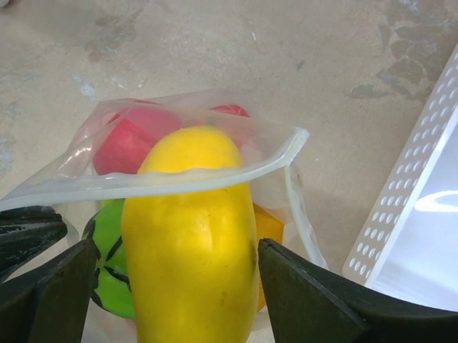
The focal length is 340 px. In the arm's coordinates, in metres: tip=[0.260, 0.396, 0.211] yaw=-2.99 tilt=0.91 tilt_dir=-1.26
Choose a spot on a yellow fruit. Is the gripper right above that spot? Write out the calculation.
Yellow fruit: pixel (191, 269)
Where the gripper would land: (176, 251)
Offset right in the image ≈ 0.008 m
Offset up in the image ≈ -0.006 m
Image right, in the arm's axes = (cos(yaw), sin(yaw)) = (cos(-2.99), sin(-2.99)) = (-0.989, -0.151)
Image up, in the arm's axes = (-sin(yaw), cos(yaw)) = (0.151, -0.989)
Move = offset right × image right + offset up × image up = 0.008 × (-0.989, -0.151) + (-0.006) × (0.151, -0.989) = (-0.009, 0.005) m
New position = tip + move = (0.260, 0.396) + (-0.009, 0.005) = (0.251, 0.401) m
Length of the move = √((-0.009)² + 0.005²) = 0.010 m
Lined up (within 0.02 m)? 0.010 < 0.02, so yes
